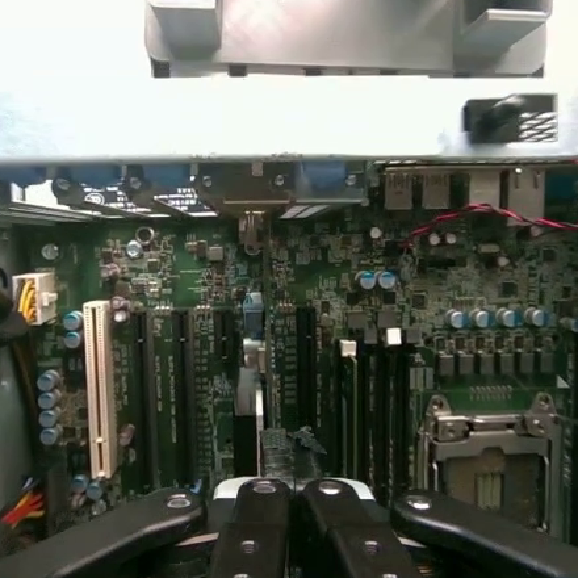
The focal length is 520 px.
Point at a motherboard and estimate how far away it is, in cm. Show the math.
Location: (385, 335)
Endpoints: (35, 332), (574, 351)
Apparent size = √((574 - 35)² + (351 - 332)²) = 539 px
True size ≈ 27.5 cm
Distance from the camera = focal length · true size / apparent size = 520 · 27.5 / 539 = 26.5 cm
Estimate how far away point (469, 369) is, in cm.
26.0
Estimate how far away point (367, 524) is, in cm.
9.1
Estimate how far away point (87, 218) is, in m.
0.239
